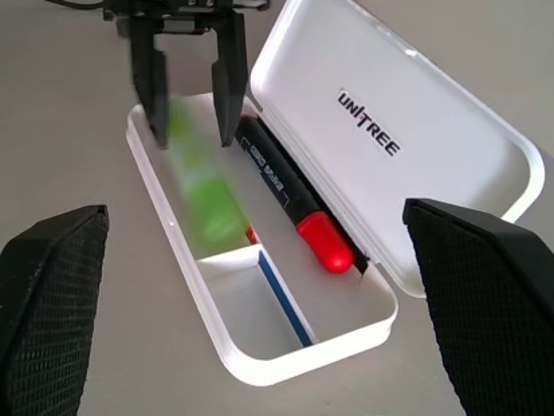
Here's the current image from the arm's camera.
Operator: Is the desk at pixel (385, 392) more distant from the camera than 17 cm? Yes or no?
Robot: yes
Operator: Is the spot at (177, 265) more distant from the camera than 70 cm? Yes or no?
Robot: no
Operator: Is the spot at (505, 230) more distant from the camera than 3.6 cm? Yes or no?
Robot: yes
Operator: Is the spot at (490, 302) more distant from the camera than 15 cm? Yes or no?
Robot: no
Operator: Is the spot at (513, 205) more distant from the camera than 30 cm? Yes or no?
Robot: no
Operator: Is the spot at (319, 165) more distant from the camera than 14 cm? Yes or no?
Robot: yes
